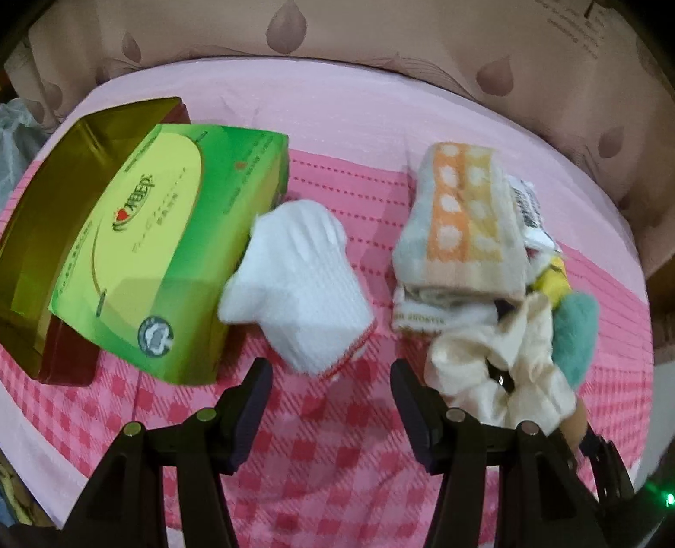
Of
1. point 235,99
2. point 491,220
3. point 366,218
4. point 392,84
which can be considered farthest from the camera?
point 392,84

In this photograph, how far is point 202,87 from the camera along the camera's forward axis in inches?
9.28

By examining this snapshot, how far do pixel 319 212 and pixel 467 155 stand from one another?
0.110 m

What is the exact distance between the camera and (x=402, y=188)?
19.8cm

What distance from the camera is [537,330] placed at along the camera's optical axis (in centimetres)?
10.4

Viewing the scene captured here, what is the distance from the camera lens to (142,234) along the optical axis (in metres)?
0.089

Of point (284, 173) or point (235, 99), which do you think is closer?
point (284, 173)

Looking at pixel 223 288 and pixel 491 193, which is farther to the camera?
pixel 491 193

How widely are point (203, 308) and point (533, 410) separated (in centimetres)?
16.0

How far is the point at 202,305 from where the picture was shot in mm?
90

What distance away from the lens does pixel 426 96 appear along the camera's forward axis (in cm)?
26.7

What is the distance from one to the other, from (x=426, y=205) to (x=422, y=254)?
0.109ft

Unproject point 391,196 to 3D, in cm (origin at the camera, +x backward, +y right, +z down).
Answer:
(-19.4, 4.1, -5.9)

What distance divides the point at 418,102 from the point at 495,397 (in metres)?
0.308

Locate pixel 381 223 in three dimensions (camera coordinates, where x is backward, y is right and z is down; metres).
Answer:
(-0.183, 0.031, -0.036)

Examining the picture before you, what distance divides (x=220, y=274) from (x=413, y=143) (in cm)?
21.4

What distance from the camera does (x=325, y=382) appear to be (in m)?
0.138

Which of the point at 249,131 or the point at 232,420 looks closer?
the point at 232,420

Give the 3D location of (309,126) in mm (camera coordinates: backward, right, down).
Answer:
(-216, -25, -136)

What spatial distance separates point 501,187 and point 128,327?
0.662 ft

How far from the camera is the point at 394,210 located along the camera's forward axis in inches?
7.43

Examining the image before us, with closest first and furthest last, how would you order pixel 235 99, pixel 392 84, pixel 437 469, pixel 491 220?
pixel 437 469 < pixel 491 220 < pixel 235 99 < pixel 392 84

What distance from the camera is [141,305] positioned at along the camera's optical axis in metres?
0.080
